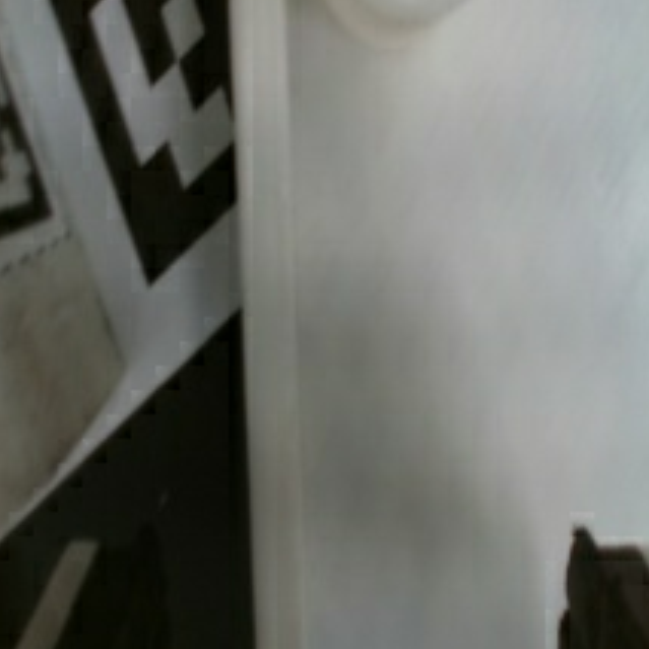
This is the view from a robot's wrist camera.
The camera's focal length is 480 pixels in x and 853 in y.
point (251,613) z-depth (millimeters): 108
depth at point (10,562) (millimeters): 105
point-to-point distance point (549,287)–point (598,175) (millimeters): 16
point (549,287) z distance from camera (millimeters): 101
sensor-to-point (528,482) distance (millimeters): 106
distance camera to point (239,4) (millimeters): 91
Distance (point (528,482), point (239,4)) (millimeters): 83
